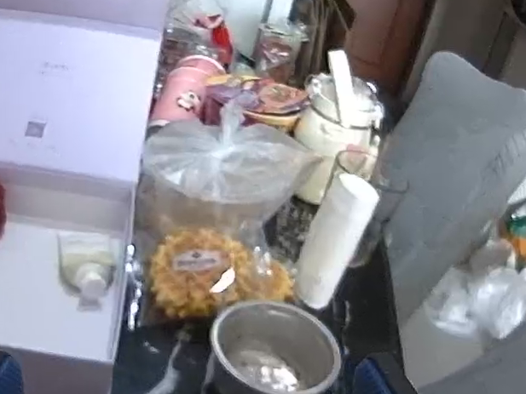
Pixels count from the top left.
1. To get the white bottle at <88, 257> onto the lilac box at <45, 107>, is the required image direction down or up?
up
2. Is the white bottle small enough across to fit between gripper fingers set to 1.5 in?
no
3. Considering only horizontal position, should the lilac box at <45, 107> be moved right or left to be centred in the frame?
right
